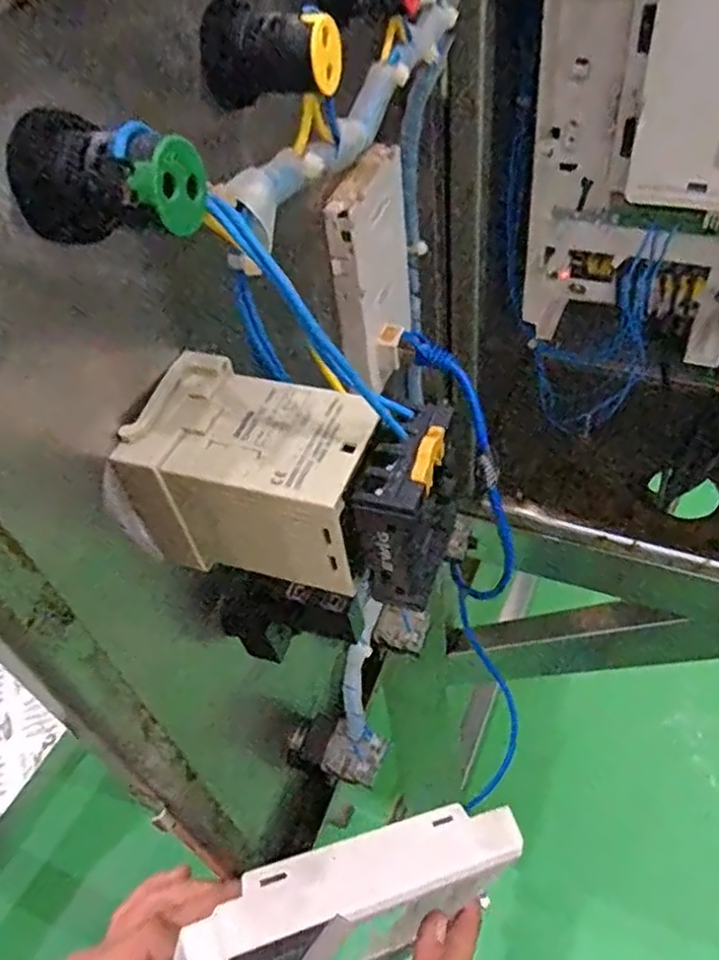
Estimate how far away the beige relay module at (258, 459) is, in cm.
21.7
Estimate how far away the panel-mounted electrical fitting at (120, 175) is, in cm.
15.5
